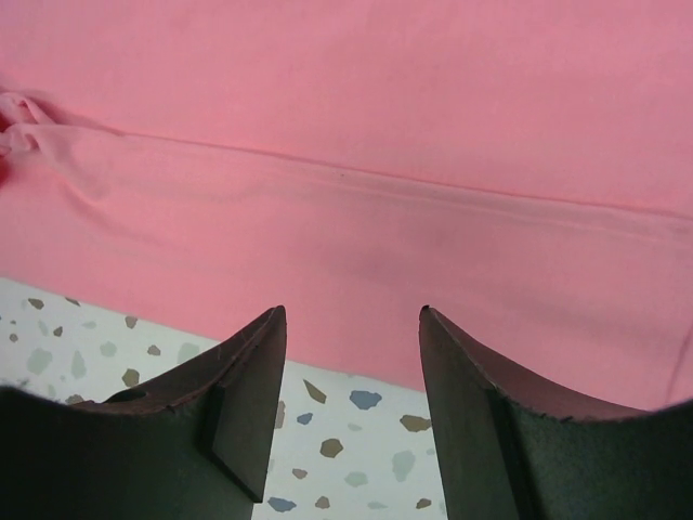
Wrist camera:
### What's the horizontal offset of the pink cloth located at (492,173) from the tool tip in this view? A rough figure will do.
right by 7 centimeters

